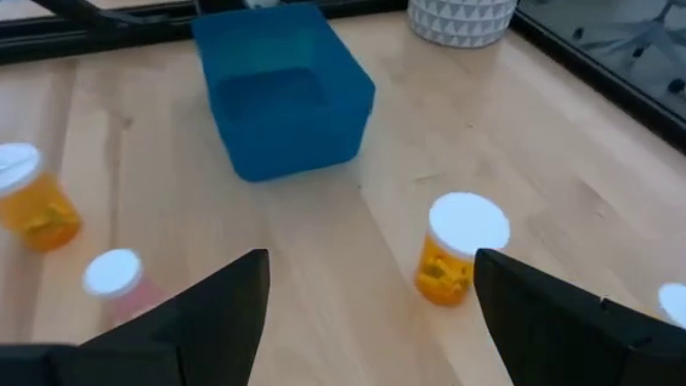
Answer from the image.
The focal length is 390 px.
<question>I'm trying to figure out if the spot at pixel (625, 205) or the spot at pixel (341, 313) is closer to the camera. Which?</question>
<answer>the spot at pixel (341, 313)</answer>
<question>Can you tell if the spot at pixel (128, 5) is closer to the camera than the spot at pixel (401, 347)?</question>
<answer>no</answer>
<question>how far away is the spot at pixel (466, 124) from the camera in this shot</question>
<answer>38.5 centimeters</answer>
<question>Camera distance of the spot at pixel (572, 12)?</question>
<answer>262.4 centimeters</answer>
<question>The spot at pixel (635, 233) is how far from the camera?</question>
<answer>29.9 centimeters</answer>
